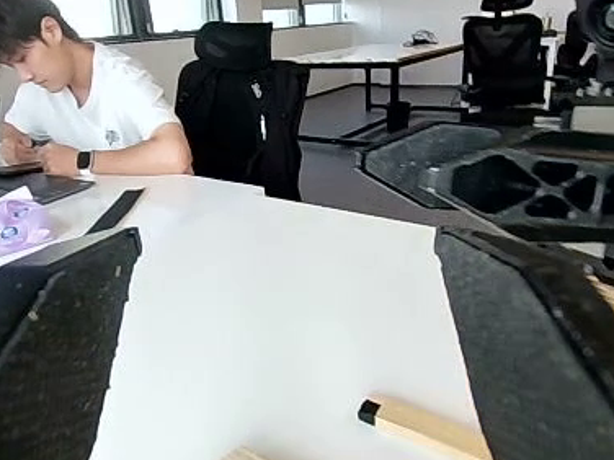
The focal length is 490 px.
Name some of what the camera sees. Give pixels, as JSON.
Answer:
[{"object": "black office chair", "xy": [249, 101]}]

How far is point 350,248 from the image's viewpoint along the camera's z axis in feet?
2.05

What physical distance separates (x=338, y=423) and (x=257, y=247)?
28.3 cm

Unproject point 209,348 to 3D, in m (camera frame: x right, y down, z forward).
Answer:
(-0.088, 0.107, 0.448)

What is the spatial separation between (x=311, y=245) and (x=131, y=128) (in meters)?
0.47

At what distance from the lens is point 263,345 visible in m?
0.45

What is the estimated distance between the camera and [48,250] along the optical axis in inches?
3.23

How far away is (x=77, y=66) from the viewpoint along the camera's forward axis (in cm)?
86.2

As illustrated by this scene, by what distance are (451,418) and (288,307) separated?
7.28 inches

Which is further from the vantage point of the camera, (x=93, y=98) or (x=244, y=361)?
(x=93, y=98)

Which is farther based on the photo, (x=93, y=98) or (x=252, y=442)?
(x=93, y=98)

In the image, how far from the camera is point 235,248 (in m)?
0.61

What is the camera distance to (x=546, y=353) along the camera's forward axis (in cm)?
6.5

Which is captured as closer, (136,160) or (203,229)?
(203,229)

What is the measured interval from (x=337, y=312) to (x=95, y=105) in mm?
652

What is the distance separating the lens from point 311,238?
2.120 ft

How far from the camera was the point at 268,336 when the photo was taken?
0.47 metres

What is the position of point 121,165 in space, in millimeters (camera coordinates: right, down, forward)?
(-332, -116, 860)
